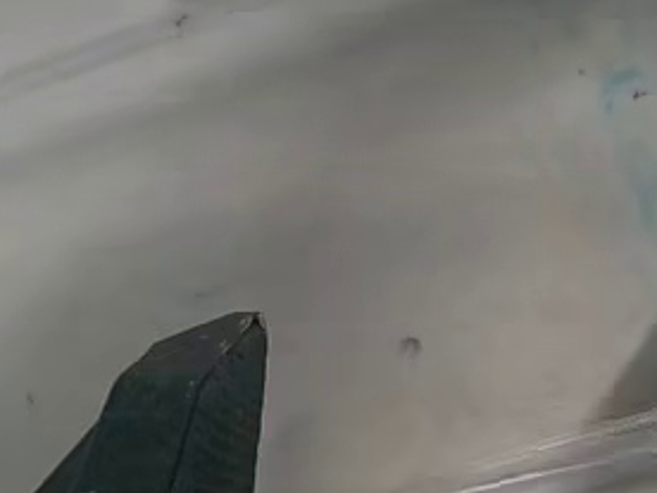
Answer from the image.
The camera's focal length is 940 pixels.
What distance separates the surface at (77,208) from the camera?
From the lens, the surface at (77,208) is about 11 cm away.
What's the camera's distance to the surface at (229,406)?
Relative to the camera, the surface at (229,406) sits at a depth of 10 cm.
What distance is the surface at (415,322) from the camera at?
The surface at (415,322) has a depth from the camera of 11 cm.
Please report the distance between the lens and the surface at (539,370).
In camera coordinates, the surface at (539,370) has a depth of 10 cm.
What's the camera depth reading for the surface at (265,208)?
In camera coordinates, the surface at (265,208) has a depth of 11 cm.
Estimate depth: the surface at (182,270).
The distance between the lens and the surface at (182,270) is 11 cm.
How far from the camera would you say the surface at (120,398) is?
The camera is separated from the surface at (120,398) by 9 cm.
